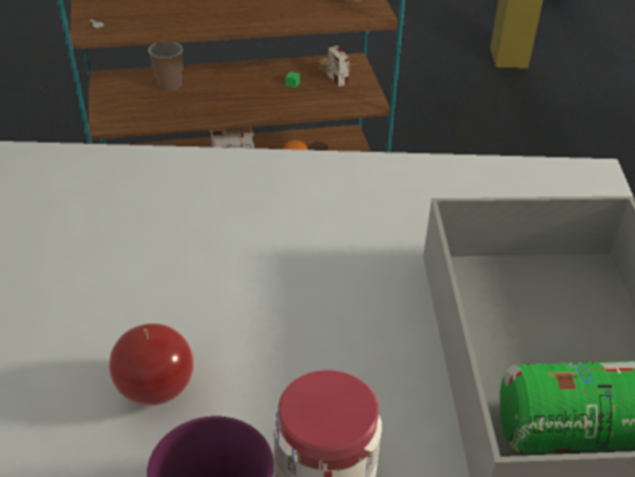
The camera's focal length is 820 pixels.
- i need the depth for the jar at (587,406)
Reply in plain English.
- The depth of the jar at (587,406) is 61.1 cm.
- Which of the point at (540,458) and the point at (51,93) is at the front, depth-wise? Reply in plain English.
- In this photo, of the point at (540,458) and the point at (51,93), the one closer to the camera is the point at (540,458).
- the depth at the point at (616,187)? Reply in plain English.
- Measured from the camera, the point at (616,187) is 93.4 cm away.
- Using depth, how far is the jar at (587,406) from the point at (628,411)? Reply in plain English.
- A straight line from the jar at (587,406) to the point at (628,411) would be 3.3 cm long.
